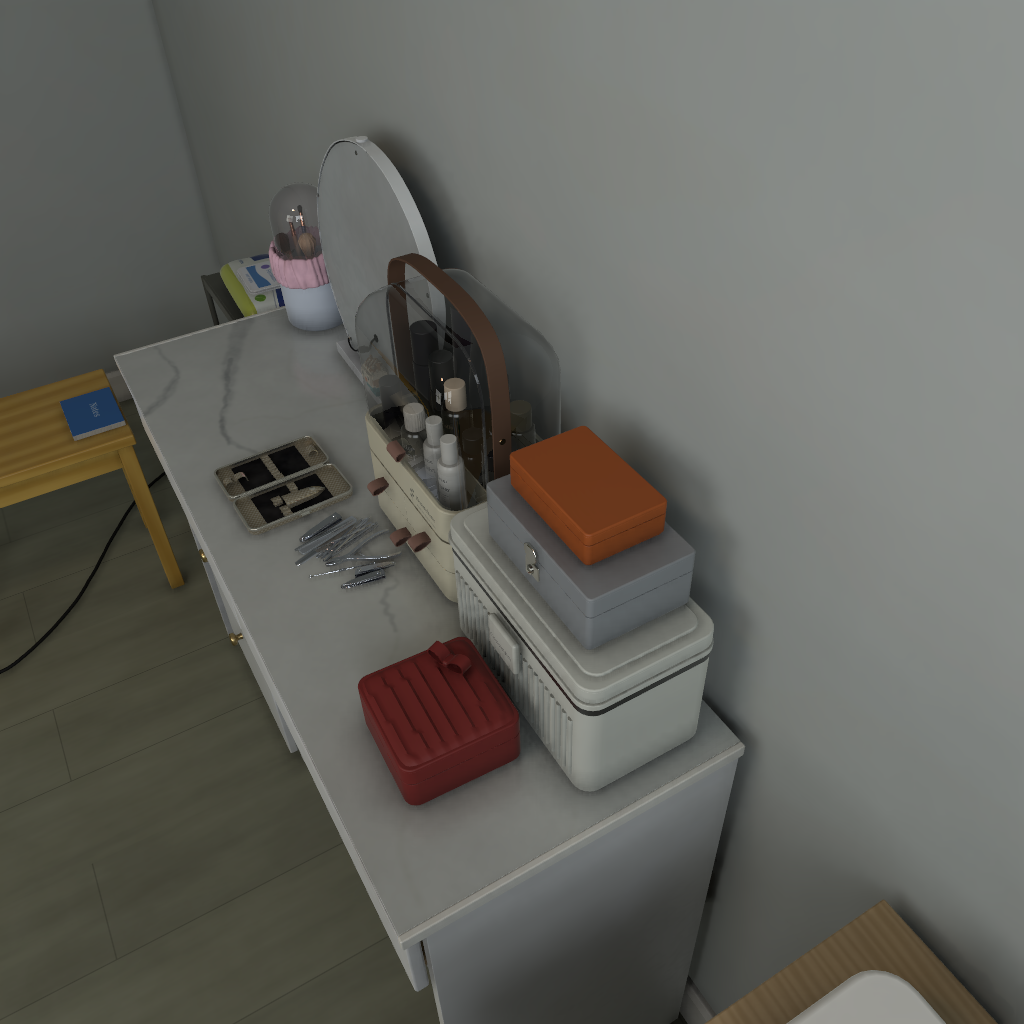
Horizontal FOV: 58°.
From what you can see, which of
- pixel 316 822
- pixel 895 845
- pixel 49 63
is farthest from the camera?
pixel 49 63

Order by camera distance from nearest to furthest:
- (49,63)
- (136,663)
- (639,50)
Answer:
(639,50) < (136,663) < (49,63)

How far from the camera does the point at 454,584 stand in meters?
1.113

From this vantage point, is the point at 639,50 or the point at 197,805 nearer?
the point at 639,50

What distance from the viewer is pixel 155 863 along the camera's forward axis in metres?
1.702

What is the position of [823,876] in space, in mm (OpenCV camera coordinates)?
(326, 381, 975)

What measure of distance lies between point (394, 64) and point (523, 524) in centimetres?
67.1

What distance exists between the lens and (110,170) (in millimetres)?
2448

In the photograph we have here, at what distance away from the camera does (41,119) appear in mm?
2302

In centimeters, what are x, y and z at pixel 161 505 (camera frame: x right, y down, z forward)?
(-92.2, -1.7, 245.1)

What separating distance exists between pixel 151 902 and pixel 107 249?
1744mm

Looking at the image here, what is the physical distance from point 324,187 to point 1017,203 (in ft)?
3.504

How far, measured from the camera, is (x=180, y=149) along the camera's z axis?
2.506 metres

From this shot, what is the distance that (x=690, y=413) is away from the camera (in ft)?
2.902

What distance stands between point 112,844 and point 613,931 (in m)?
1.073

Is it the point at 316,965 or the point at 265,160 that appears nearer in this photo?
the point at 316,965

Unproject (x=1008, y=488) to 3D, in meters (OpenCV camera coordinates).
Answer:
(0.319, -0.015, 0.600)

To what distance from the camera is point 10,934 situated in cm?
161.2

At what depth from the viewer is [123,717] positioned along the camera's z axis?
1.947 meters

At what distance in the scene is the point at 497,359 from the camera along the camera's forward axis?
3.082ft

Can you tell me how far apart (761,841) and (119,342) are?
235.7 centimetres

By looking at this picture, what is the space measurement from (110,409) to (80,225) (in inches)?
31.68

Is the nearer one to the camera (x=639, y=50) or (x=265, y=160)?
(x=639, y=50)
